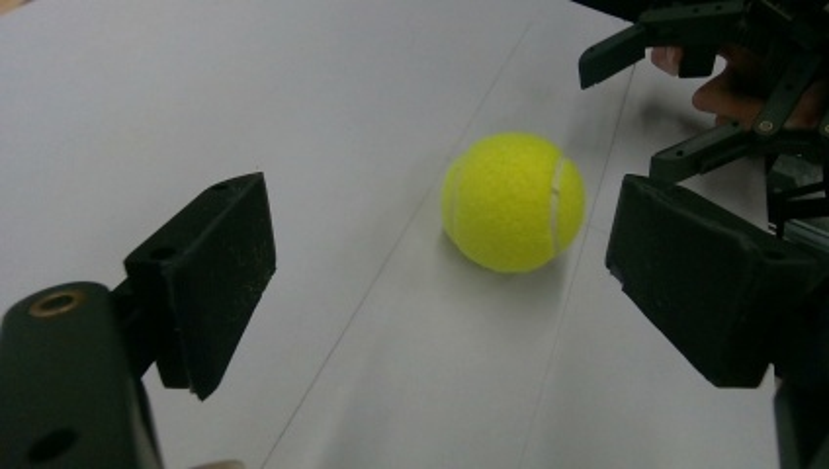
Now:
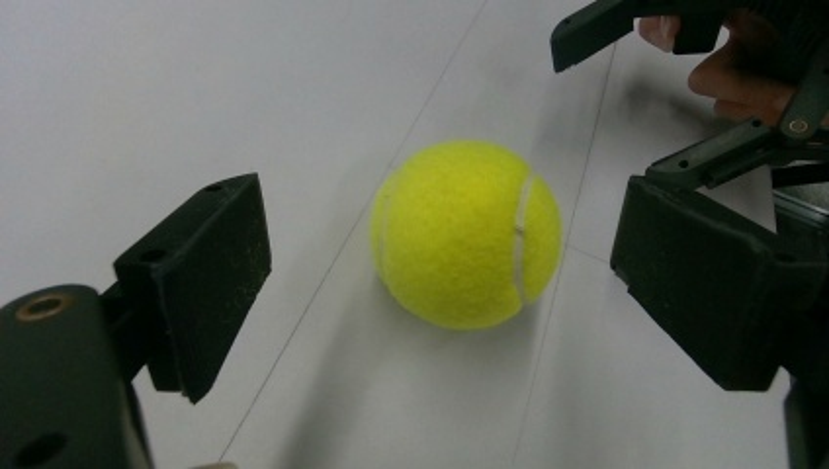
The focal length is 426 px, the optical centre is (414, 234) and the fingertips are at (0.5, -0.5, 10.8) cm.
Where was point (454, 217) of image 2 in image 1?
[509, 180]
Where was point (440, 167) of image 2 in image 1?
[499, 146]
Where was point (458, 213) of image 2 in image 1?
[512, 177]
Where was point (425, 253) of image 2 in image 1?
[487, 205]
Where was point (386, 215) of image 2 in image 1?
[457, 182]
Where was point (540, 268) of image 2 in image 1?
[569, 221]
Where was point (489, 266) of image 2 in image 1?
[533, 215]
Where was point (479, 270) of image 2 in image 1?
[526, 217]
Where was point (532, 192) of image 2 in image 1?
[565, 167]
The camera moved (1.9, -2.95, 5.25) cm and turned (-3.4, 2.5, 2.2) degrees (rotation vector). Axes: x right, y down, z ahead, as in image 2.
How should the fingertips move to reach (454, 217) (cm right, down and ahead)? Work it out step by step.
Same point in image 1: (509, 180)
Lens distortion: small
With the camera's turn undone = (509, 180) rotated by (3.4, -2.5, -2.2) degrees = (488, 151)
Shift in y = 151 - 217 = -66 px
Pixels from centre = 151 - 234 = -83 px
Depth = (focal length * move down - pixels from centre * move ahead) / shift = (426 * (-2.95) - (-83) * 5.25) / (-66) = (-1256.7 - (-435.75)) / (-66) = -820.95 / (-66) = 12.4 cm
Right of the camera = (x - centre x) * depth / focal length = (454 - 414) * 12.4 / 426 = 1.2 cm
Down from the camera = (y - centre y) * depth / focal length = (217 - 234) * 12.4 / 426 = -0.5 cm
Offset = (right, down, depth) - fingertips = (1.2, -0.5, 12.4) - (0.5, -0.5, 10.8) = (0.7, 0.0, 1.6) cm
Between the fingers? no
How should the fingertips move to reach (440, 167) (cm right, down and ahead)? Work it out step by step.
Same point in image 1: (499, 146)
Lens distortion: small
With the camera's turn undone = (499, 146) rotated by (3.4, -2.5, -2.2) degrees = (477, 117)
Shift in y = 117 - 167 = -50 px
Pixels from centre = 117 - 234 = -117 px
Depth = (focal length * move down - pixels from centre * move ahead) / shift = (426 * (-2.95) - (-117) * 5.25) / (-50) = (-1256.7 - (-614.25)) / (-50) = -642.45 / (-50) = 12.8 cm
Right of the camera = (x - centre x) * depth / focal length = (440 - 414) * 12.8 / 426 = 0.8 cm
Down from the camera = (y - centre y) * depth / focal length = (167 - 234) * 12.8 / 426 = -2.0 cm
Offset = (right, down, depth) - fingertips = (0.8, -2.0, 12.8) - (0.5, -0.5, 10.8) = (0.3, -1.5, 2.0) cm
Between the fingers? no
